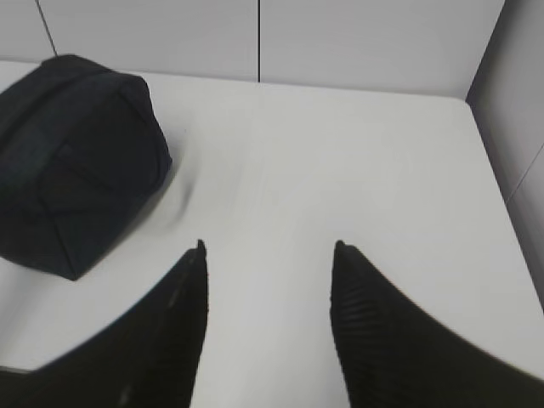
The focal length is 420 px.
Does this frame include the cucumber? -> no
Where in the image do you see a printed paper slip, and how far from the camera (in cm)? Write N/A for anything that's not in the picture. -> N/A
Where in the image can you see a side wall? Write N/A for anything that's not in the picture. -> (518, 111)
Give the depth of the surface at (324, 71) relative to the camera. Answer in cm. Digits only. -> 79.1
